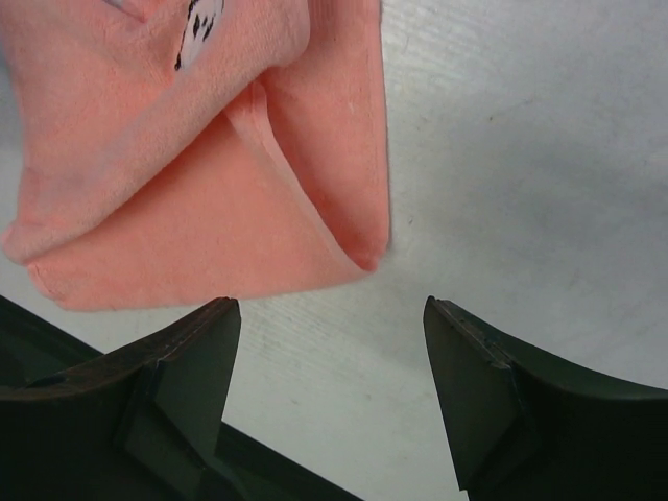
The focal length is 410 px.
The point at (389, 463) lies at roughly 12 in from the camera.
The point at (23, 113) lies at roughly 11 in from the camera.
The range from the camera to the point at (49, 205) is 11 in.
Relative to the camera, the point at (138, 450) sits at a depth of 3 in.
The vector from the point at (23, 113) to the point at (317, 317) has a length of 10 in.
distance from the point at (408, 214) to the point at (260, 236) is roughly 4 in
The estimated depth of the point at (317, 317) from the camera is 11 in.
